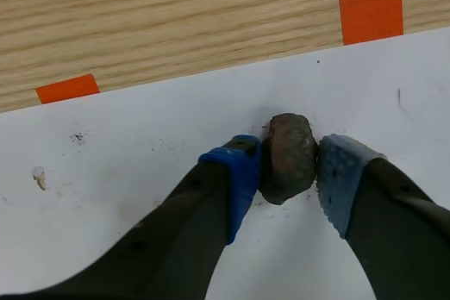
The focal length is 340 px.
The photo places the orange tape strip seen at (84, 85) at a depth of 0.109 meters.
